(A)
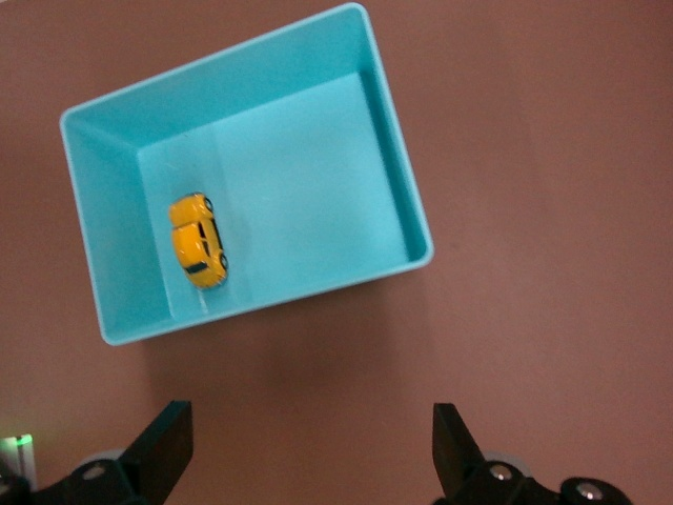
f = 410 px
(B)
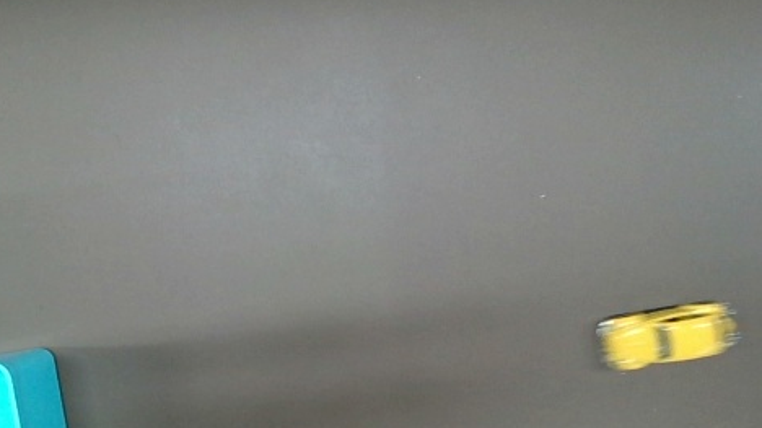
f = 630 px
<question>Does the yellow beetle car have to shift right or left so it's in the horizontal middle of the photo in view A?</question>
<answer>Right.</answer>
